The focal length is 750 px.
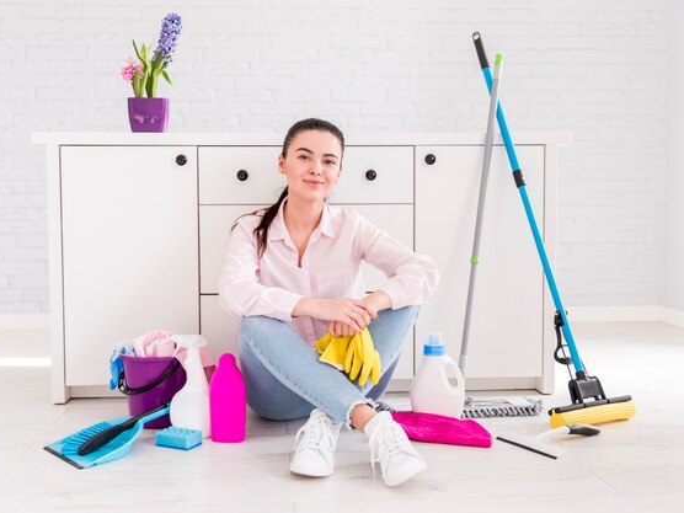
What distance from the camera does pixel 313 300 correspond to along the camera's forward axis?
1.86m

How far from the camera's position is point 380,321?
6.40 feet

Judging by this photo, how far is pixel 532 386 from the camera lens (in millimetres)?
2496

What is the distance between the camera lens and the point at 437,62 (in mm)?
3873

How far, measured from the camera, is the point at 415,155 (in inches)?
92.9

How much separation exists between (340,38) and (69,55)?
4.45 feet

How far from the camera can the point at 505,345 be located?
2.42 m

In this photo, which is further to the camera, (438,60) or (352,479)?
(438,60)

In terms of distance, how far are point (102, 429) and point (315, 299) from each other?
2.00ft

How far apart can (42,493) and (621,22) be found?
3.58m

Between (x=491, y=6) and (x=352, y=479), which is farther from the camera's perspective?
(x=491, y=6)

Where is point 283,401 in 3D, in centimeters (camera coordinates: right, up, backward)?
(-16, -39, -203)

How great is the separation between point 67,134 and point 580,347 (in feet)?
7.46

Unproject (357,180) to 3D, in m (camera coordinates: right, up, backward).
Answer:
(0.05, 0.24, -2.35)

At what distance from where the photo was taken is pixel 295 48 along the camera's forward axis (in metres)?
3.81

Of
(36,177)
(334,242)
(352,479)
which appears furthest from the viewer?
(36,177)

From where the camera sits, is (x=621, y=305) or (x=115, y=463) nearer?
(x=115, y=463)

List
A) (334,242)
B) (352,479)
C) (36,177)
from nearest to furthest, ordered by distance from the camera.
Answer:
1. (352,479)
2. (334,242)
3. (36,177)

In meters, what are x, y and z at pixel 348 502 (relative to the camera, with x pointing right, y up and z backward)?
(0.01, -0.49, -1.49)

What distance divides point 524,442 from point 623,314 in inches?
95.3

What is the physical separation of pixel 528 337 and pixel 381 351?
69 centimetres

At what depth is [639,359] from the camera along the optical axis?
9.88 ft

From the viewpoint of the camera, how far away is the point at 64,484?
1595mm
